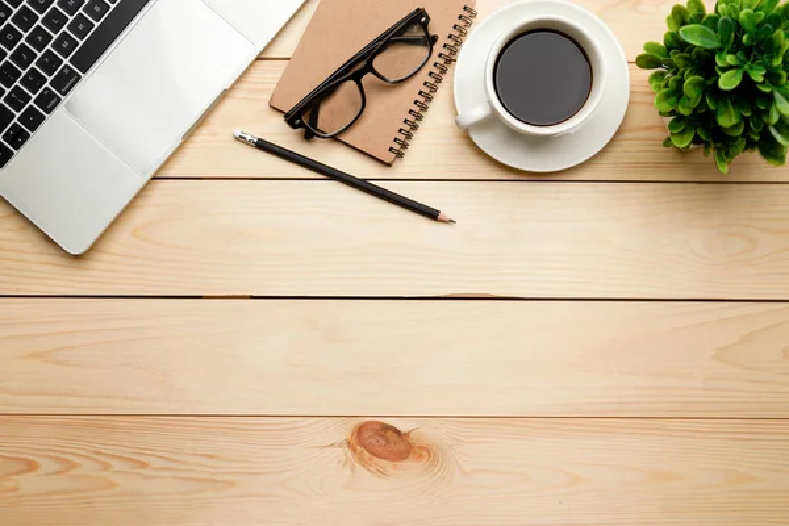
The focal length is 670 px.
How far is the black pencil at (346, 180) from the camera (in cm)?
72.9
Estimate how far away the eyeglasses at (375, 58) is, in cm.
72.7
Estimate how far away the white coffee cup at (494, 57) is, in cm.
66.8
